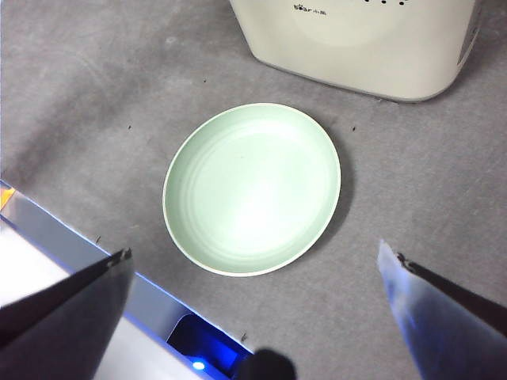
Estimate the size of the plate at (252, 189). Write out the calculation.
Real span ≈ 19.7 cm
Edges: (185, 256), (318, 123)
Span in the image = √((318 - 185)² + (256 - 123)²) = 188 px
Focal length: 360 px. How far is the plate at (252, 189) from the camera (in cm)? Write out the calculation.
Depth = focal length · real span / span in the image = 360 · 19.7 / 188 = 37.7 cm
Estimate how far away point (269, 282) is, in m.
0.359
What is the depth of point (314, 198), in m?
0.369
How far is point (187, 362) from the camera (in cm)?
35.3
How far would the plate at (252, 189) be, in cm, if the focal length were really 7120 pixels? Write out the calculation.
Depth = focal length · real span / span in the image = 7120 · 19.7 / 188 = 746.1 cm
